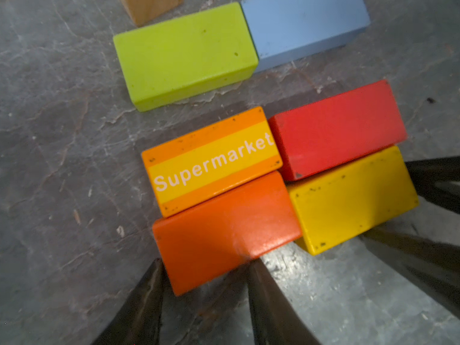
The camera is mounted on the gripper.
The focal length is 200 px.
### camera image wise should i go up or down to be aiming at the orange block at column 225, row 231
up

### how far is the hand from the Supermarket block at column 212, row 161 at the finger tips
5.0 centimeters

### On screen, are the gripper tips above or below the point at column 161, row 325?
above

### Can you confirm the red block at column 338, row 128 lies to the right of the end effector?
yes

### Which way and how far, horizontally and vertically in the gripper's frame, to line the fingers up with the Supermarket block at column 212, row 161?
0.3 centimeters to the right, 4.7 centimeters up

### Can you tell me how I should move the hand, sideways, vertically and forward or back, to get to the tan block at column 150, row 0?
2.6 centimeters to the left, 10.8 centimeters up, 5.4 centimeters forward

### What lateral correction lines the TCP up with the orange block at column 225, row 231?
0.9 centimeters to the right

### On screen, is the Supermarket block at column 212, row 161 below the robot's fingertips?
no

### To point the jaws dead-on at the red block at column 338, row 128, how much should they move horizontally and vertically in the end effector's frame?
6.2 centimeters to the right, 5.8 centimeters up

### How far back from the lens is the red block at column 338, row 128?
9.4 centimeters

